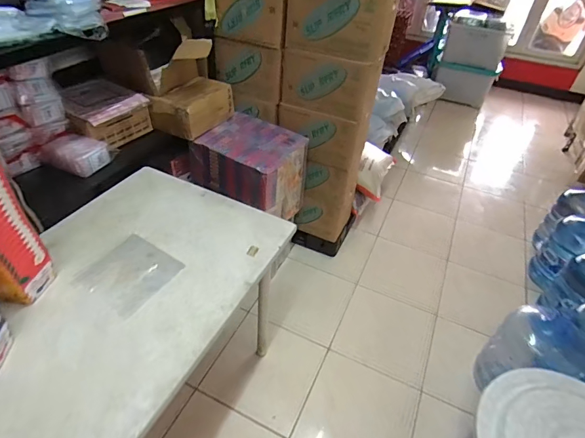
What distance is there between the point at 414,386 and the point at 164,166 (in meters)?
1.426

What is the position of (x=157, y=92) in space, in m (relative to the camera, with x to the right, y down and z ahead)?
(-0.540, -0.506, 1.480)

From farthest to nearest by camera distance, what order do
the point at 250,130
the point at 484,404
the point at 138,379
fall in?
the point at 250,130
the point at 484,404
the point at 138,379

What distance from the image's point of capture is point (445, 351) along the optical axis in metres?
1.646

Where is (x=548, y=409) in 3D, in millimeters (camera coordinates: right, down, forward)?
(722, 537, 1047)

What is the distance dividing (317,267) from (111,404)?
1.470 metres

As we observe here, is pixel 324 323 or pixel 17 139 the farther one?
pixel 324 323

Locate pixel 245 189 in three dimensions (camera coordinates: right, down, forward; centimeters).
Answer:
(-18.5, -11.5, 146.5)

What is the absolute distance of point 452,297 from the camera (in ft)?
6.181

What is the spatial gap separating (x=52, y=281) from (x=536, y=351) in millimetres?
1523

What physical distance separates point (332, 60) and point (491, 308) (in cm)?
136.9

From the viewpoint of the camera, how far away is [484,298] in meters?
1.847

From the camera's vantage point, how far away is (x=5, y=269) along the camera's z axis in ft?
2.542

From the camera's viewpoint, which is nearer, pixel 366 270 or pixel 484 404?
pixel 484 404

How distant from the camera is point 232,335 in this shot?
5.341 ft

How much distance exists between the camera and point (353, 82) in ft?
4.908

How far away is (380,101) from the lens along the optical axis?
262.9cm

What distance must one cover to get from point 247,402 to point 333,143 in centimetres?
115.0

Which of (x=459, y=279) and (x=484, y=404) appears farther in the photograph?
(x=459, y=279)

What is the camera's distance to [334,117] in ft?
5.289

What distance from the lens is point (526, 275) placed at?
2062mm

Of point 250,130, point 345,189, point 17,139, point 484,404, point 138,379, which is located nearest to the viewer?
point 138,379

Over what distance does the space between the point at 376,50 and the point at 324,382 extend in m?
1.357
